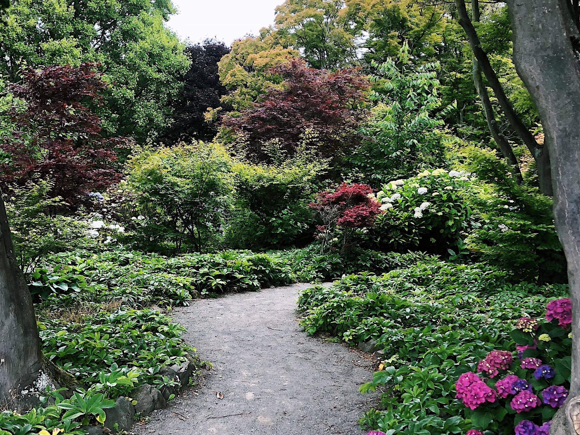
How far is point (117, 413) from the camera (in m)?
3.586
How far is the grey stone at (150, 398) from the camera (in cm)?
388.9
